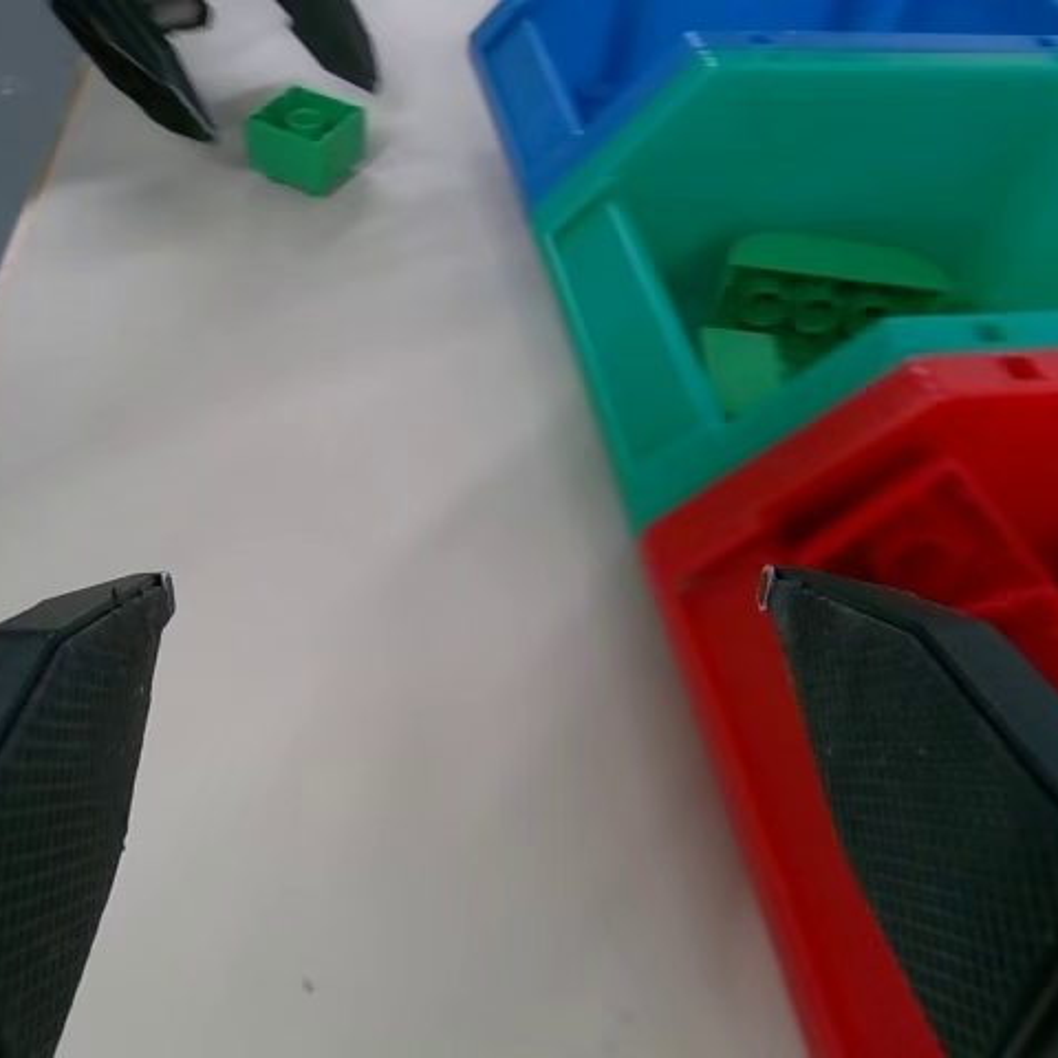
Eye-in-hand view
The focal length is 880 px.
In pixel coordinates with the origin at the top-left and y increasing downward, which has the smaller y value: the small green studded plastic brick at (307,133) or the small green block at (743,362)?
the small green studded plastic brick
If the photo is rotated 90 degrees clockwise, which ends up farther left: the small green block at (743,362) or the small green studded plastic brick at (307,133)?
the small green block
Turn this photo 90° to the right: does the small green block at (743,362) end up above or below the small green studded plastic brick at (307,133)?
below
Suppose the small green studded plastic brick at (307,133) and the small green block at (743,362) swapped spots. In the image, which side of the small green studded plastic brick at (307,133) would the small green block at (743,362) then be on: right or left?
left
